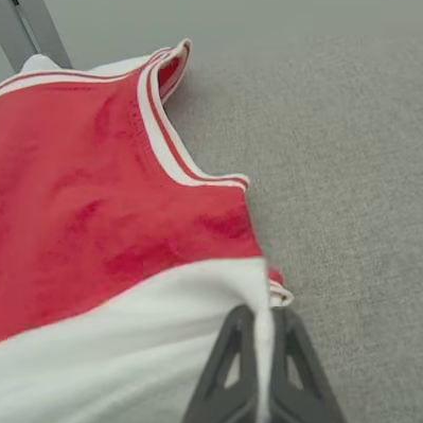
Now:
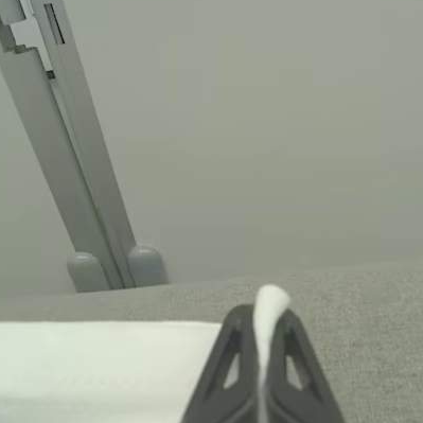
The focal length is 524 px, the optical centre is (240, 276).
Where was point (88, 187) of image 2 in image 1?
[37, 50]
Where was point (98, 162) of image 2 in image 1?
[42, 26]
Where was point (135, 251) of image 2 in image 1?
hidden
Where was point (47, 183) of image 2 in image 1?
[2, 51]
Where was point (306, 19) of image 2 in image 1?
out of view
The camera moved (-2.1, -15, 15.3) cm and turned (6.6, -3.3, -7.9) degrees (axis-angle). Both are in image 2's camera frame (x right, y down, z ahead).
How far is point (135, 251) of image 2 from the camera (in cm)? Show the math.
Match in image 1: hidden, so can't triangulate
Depth by eye ≈ 62.0 cm
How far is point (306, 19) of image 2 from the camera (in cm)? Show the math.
Match in image 1: out of view, so can't triangulate
Depth by eye ≈ 47.4 cm
